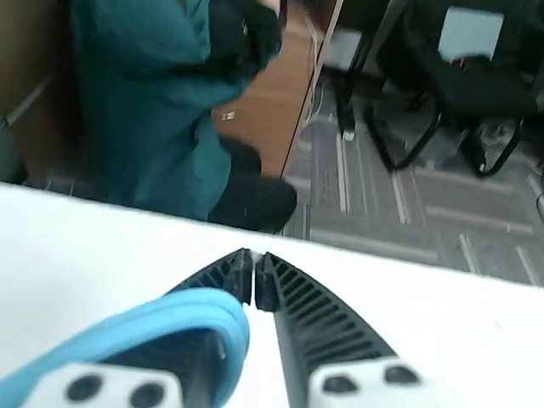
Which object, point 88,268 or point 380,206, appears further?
point 380,206

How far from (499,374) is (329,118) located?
168.3 cm

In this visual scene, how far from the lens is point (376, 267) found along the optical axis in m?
0.40

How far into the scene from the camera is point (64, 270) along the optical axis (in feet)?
1.07

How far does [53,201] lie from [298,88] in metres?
1.01

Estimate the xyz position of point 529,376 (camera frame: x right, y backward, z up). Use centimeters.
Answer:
(23.7, -36.1, -16.3)

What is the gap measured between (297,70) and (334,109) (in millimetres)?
805

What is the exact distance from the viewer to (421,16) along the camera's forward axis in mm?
1551

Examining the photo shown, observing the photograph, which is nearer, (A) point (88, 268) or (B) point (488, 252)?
(A) point (88, 268)

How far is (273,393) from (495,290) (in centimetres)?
27.5

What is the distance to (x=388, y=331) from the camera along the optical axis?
35.6cm

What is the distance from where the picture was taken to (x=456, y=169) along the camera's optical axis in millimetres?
1835

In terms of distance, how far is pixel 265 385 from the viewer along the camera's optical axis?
29.9cm

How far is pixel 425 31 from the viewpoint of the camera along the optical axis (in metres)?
1.59

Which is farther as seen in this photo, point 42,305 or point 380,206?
point 380,206

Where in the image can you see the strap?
(172,314)

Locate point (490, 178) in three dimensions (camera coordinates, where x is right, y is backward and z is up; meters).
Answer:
(1.004, -1.830, 0.124)

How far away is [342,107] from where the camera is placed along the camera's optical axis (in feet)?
6.56
